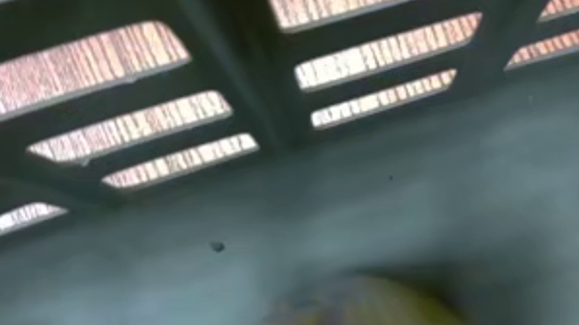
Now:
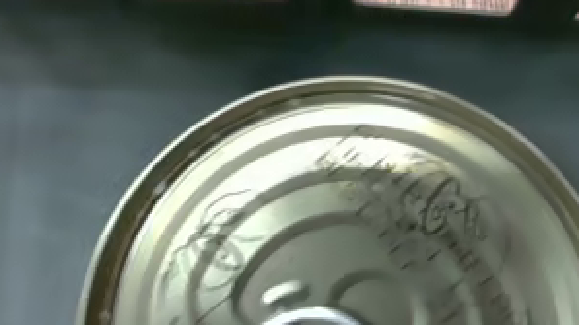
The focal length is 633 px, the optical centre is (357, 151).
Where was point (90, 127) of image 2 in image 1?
out of view
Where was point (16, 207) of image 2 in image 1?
out of view
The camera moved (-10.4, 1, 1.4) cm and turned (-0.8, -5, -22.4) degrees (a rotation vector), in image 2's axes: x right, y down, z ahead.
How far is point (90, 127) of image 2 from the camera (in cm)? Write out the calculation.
Same point in image 1: out of view, so can't triangulate
Depth by eye ~ 12.9 cm
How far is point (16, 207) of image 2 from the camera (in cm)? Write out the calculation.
Same point in image 1: out of view, so can't triangulate
Depth by eye ~ 13.1 cm
